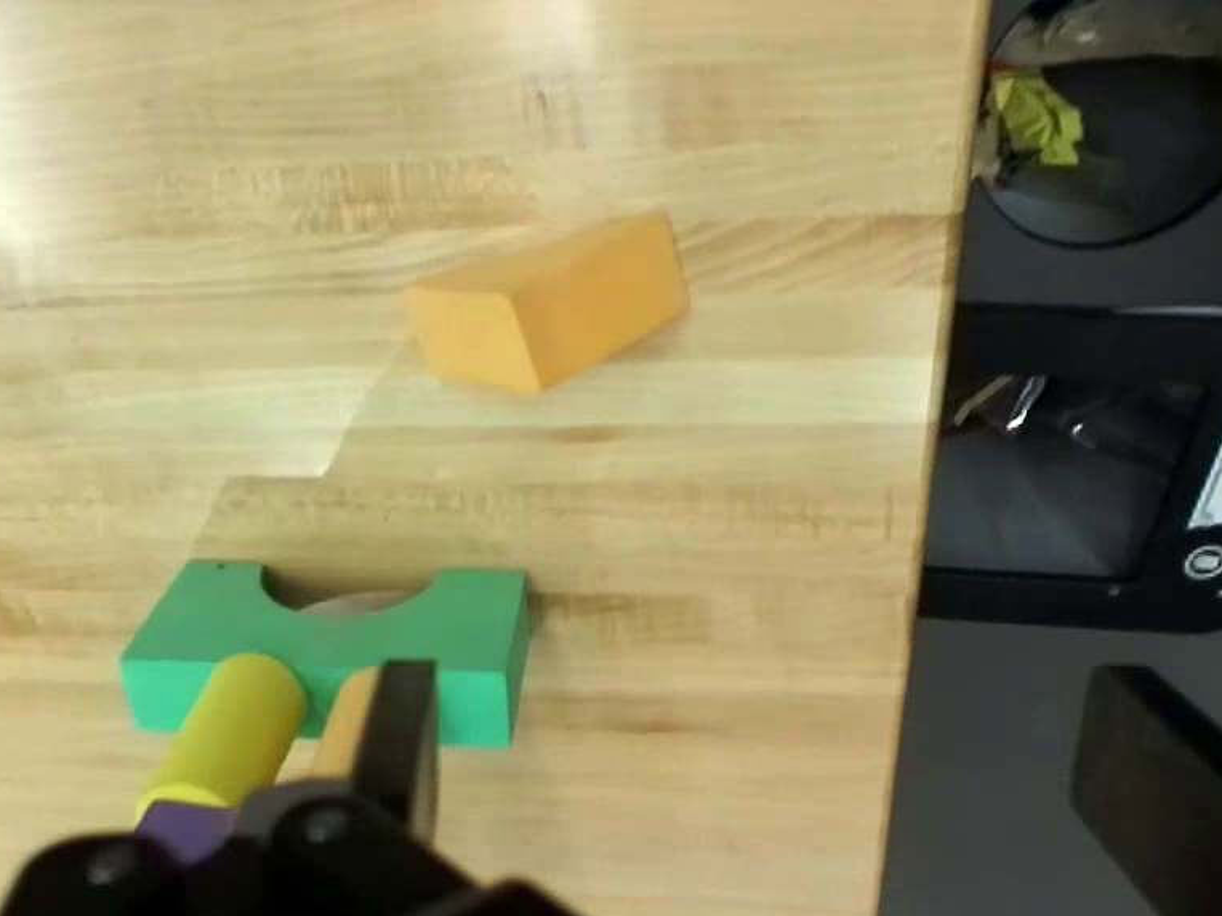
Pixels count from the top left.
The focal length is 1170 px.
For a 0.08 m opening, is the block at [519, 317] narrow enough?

Yes

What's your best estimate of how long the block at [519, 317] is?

~0.101 m

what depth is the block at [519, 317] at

~0.394 m

